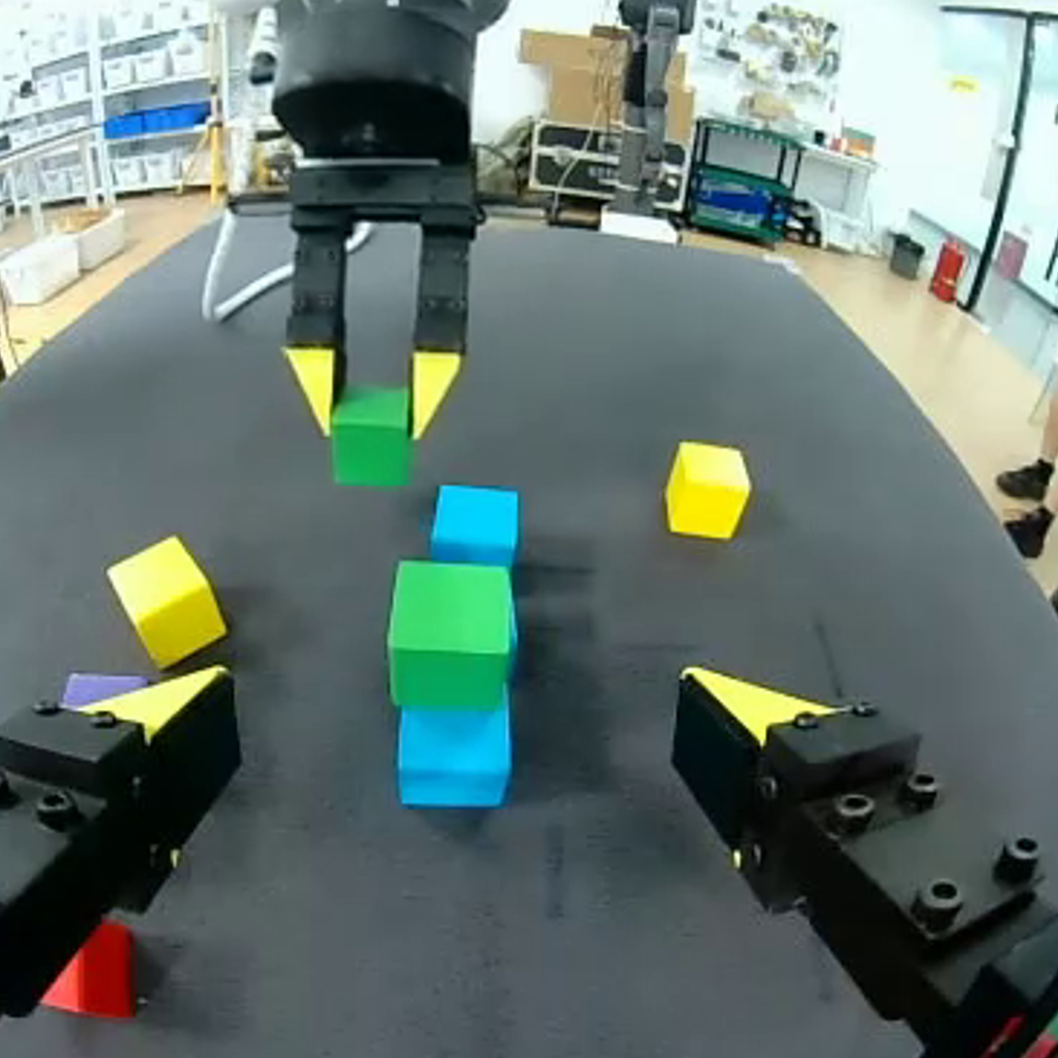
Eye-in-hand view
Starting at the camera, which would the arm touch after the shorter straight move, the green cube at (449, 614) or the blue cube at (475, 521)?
the green cube
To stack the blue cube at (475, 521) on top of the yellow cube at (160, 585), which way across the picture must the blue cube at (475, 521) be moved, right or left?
left
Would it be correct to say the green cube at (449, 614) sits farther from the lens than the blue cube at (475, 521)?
no
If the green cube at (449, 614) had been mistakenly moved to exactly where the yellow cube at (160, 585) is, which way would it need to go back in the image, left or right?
right
